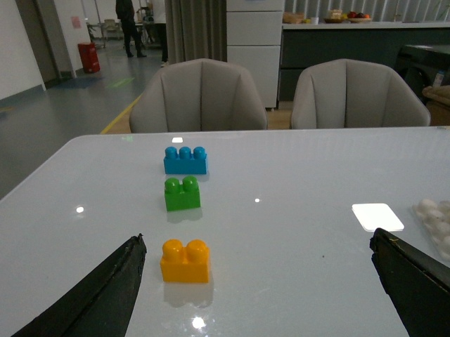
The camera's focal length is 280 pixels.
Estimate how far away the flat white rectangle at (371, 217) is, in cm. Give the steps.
Real size ≈ 7.2 cm
Edges: (357, 218), (397, 217)
Size in the image = √((397 − 357)² + (218 − 217)²) = 40 px
Distance = focal length × real size ÷ size in the image = 280 × 7.2 ÷ 40 = 50.4 cm
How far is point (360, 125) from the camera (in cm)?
105.4
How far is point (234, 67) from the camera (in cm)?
102.3
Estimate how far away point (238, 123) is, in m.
1.00
